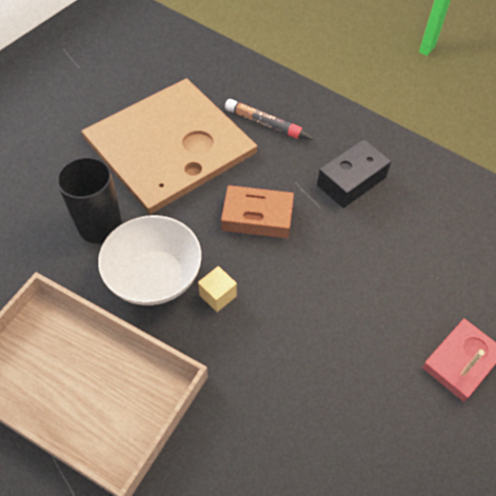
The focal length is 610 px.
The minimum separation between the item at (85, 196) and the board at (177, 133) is 2.7 centimetres.
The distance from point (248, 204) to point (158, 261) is 11.8 centimetres.
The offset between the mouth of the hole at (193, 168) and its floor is 1.1 centimetres.
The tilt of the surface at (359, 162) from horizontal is 0°.
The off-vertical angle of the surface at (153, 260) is 90°.
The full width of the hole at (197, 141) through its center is 3.9 centimetres.
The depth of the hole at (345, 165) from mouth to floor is 0.4 centimetres.
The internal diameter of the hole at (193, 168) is 2.2 centimetres.
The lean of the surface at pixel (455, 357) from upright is 90°.
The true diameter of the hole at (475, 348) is 2.5 centimetres.
